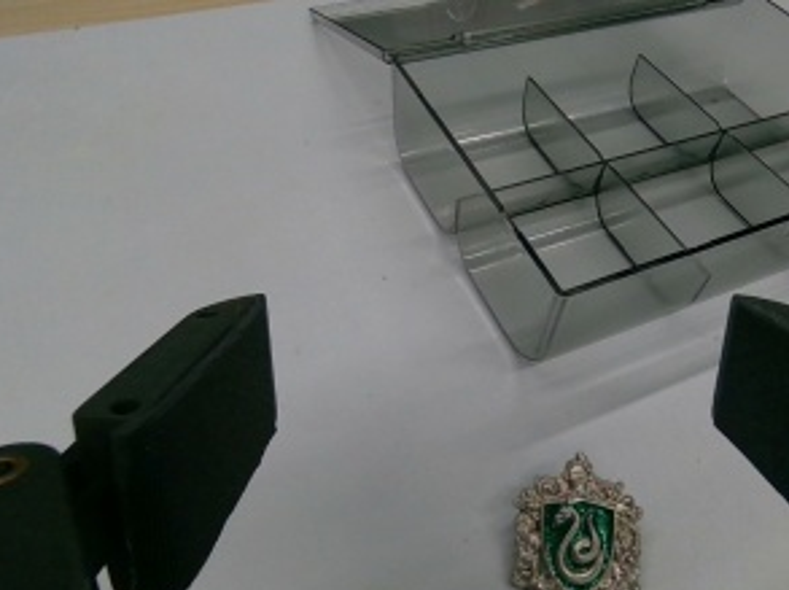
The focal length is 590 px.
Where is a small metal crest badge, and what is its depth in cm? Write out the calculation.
Location: (577, 515)
Edge pixels: (518, 529), (639, 538)
Size in the image = √((639 − 518)² + (538 − 529)²) = 121 px
True size ≈ 3.1 cm
Depth = focal length × true size / size in the image = 590 × 3.1 / 121 = 15.1 cm
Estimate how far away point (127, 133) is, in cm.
24.7
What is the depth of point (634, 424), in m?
0.182
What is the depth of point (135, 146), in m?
0.242
